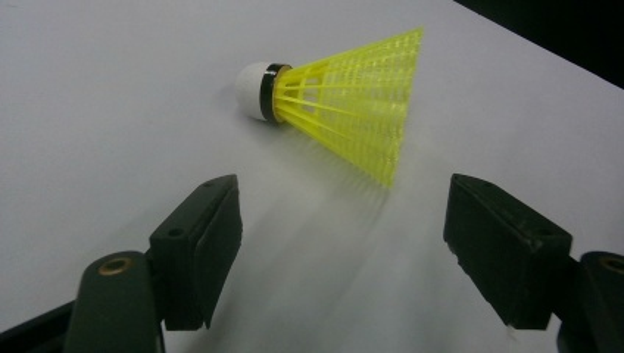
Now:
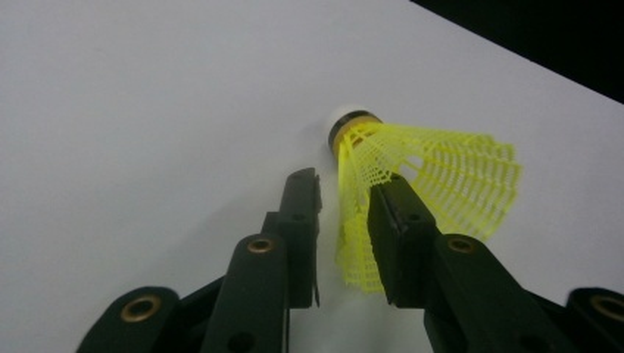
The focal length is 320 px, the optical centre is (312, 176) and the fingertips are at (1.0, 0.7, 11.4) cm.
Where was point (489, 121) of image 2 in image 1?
[429, 75]
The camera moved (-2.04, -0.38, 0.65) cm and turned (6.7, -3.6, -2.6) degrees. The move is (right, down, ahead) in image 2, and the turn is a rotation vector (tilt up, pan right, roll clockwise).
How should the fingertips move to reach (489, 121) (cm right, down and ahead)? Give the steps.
Match in image 1: (429, 75)
Lens distortion: small
Without the rotation = (429, 75) rotated by (-6.7, 3.6, 2.6) degrees = (452, 119)
Shift in x = 452 - 489 = -37 px
Pixels from centre = 452 - 312 = 140 px
Depth = (focal length * move right - pixels from centre * move ahead) / shift = (320 * (-2.04) - 140 * 0.65) / (-37) = (-652.8 - 91) / (-37) = -743.8 / (-37) = 20.1 cm
Right of the camera = (x - centre x) * depth / focal length = (489 - 312) * 20.1 / 320 = 11.1 cm
Down from the camera = (y - centre y) * depth / focal length = (121 - 176) * 20.1 / 320 = -3.5 cm
From the fingertips = (right, down, depth) - fingertips = (11.1, -3.5, 20.1) - (1.0, 0.7, 11.4) = (10.1, -4.2, 8.7) cm
Would the fingertips close on that exact spot? no
